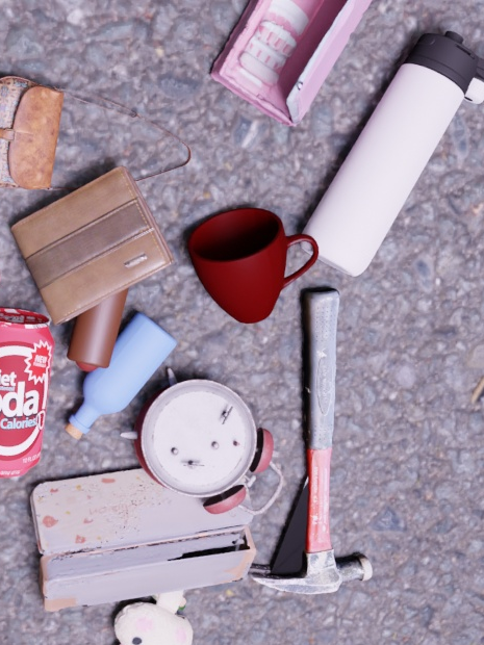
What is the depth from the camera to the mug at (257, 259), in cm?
87.6
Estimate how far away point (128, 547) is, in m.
0.906
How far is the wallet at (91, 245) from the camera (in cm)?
83.3
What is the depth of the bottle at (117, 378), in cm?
89.4
